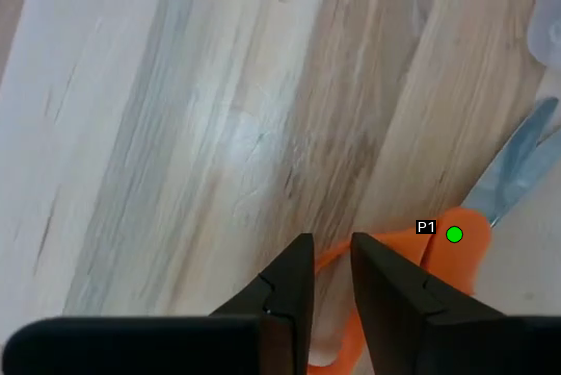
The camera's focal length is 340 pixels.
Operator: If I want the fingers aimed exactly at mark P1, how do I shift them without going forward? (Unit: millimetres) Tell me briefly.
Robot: 38 mm right and 5 mm up should do it.
